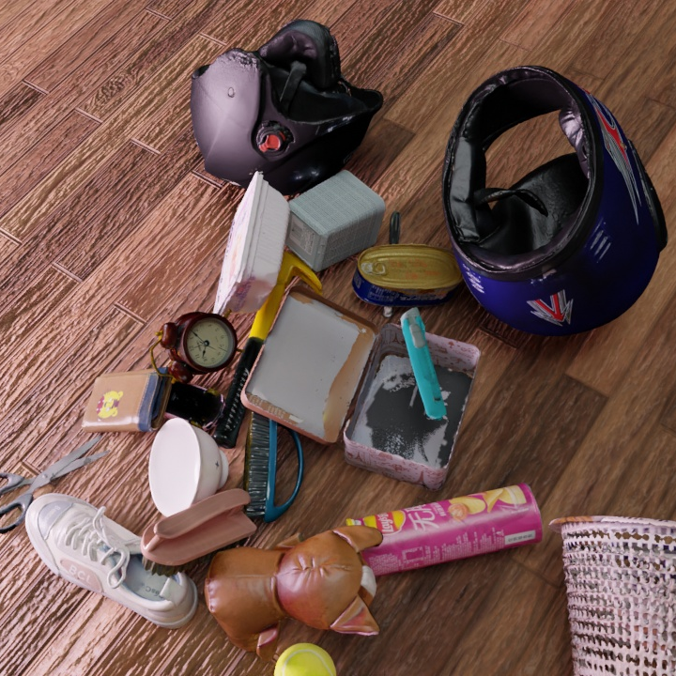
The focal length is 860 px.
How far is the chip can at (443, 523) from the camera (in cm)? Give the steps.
Edge pixels: (362, 554), (541, 518)
True size parallel to the image plane ≈ 20.7 cm
Apparent size = √((541 - 362)² + (554 - 518)²) = 183 px
Depth = focal length × true size / apparent size = 860 × 20.7 / 183 = 97.3 cm
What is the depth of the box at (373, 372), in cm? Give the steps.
Edge pixels: (259, 353), (462, 423)
True size parallel to the image plane ≈ 26.4 cm
Apparent size = √((462 - 259)² + (423 - 353)²) = 215 px
Depth = focal length × true size / apparent size = 860 × 26.4 / 215 = 105.6 cm
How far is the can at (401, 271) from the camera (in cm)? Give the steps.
Edge pixels: (353, 277), (462, 277)
True size parallel to the image plane ≈ 14.6 cm
Apparent size = 462 - 353 = 109 px
Depth = focal length × true size / apparent size = 860 × 14.6 / 109 = 115.2 cm
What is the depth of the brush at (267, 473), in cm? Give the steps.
Edge pixels: (273, 420), (269, 522)
True size parallel to the image plane ≈ 12.4 cm
Apparent size = √((273 - 269)² + (522 - 420)²) = 102 px
Depth = focal length × true size / apparent size = 860 × 12.4 / 102 = 104.5 cm
